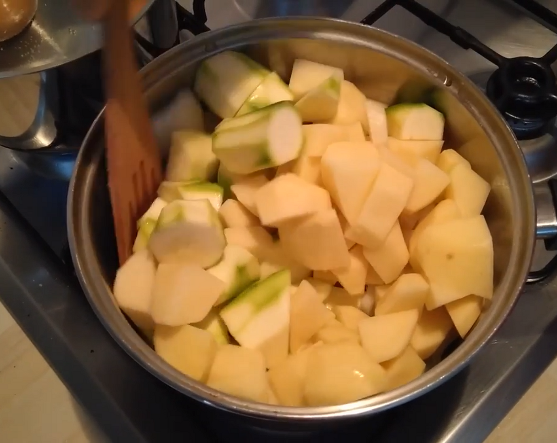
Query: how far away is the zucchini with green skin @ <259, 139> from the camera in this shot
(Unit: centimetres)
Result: The depth at the zucchini with green skin @ <259, 139> is 47 centimeters.
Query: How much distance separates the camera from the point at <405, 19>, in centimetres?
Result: The picture puts the point at <405, 19> at a depth of 61 centimeters.
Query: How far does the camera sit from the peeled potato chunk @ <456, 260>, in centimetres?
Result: Looking through the camera, the peeled potato chunk @ <456, 260> is about 46 centimeters away.
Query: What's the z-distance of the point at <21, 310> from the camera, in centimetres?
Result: The picture puts the point at <21, 310> at a depth of 51 centimeters.
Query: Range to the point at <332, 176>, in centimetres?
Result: The picture puts the point at <332, 176> at a depth of 47 centimeters.
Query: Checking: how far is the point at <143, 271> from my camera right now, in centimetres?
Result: From the lens, the point at <143, 271> is about 47 centimeters away.
